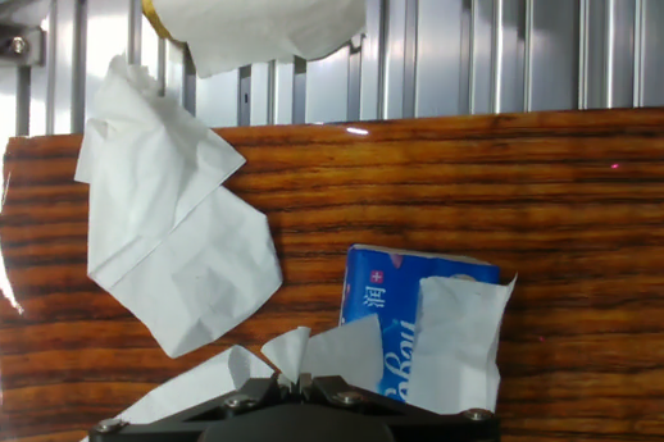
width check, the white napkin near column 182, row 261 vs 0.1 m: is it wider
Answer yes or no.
Yes

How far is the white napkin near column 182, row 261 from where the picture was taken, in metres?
0.403 m

